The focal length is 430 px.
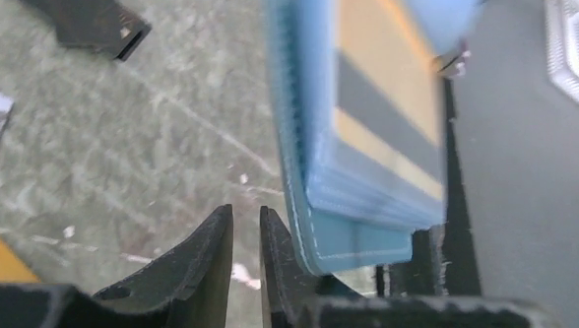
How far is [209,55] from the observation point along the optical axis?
1.320 feet

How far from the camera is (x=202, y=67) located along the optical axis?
1.288 ft

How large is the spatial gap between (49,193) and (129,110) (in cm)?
9.2

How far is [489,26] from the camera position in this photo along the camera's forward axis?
27.62 inches

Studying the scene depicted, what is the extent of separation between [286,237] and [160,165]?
24.3 centimetres

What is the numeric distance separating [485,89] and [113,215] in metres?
0.525

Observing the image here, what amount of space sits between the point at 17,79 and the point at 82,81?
4.6 cm

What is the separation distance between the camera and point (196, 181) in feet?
1.116

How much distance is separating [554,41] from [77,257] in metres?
0.814

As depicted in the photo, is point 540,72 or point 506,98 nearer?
point 506,98

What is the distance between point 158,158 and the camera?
33.2 cm

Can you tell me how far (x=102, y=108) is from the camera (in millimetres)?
328

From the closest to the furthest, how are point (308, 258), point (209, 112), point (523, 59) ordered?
point (308, 258) → point (209, 112) → point (523, 59)

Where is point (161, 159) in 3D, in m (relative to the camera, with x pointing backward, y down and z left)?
(-0.334, -0.004, 0.102)

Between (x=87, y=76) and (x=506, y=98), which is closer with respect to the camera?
(x=87, y=76)

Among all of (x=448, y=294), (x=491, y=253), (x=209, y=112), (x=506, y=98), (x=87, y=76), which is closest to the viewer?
(x=87, y=76)

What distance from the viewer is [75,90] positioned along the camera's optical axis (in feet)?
1.062

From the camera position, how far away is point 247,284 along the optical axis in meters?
0.324

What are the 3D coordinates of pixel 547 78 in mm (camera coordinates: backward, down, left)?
(-717, -140, -421)

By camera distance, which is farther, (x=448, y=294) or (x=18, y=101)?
(x=448, y=294)

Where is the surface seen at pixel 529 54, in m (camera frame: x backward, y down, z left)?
(-0.725, -0.181, -0.395)

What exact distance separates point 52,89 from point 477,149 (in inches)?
18.43

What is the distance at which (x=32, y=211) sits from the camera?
0.895 ft
